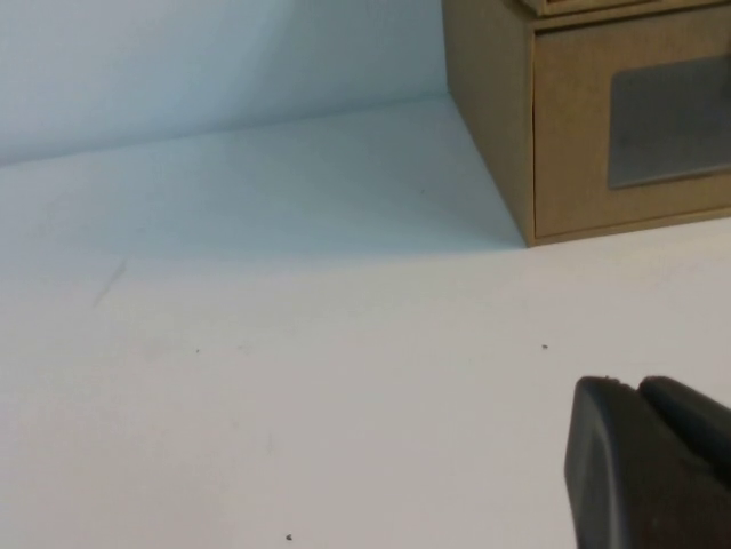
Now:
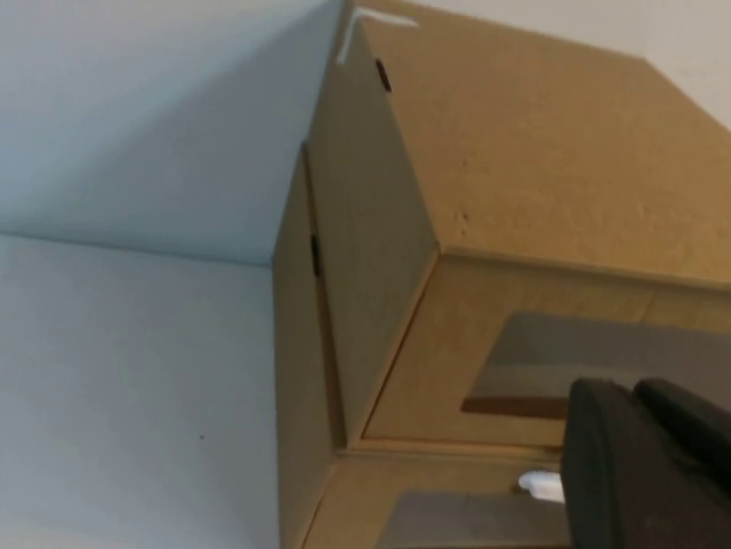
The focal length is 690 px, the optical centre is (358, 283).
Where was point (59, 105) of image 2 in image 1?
out of view
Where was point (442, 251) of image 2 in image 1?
out of view
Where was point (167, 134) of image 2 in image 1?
out of view
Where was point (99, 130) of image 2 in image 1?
out of view
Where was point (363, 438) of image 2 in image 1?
out of view
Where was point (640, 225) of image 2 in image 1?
out of view
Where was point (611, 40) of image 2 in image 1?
out of view
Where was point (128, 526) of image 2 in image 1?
[376, 233]
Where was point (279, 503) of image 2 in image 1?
[508, 195]
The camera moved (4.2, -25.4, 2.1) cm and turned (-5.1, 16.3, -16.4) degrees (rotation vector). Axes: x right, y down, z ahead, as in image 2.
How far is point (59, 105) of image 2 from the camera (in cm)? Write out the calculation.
Match in image 1: out of view, so can't triangulate
Depth by eye: about 56.6 cm
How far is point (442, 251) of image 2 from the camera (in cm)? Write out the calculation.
Match in image 1: out of view, so can't triangulate
Depth by eye: about 28.7 cm
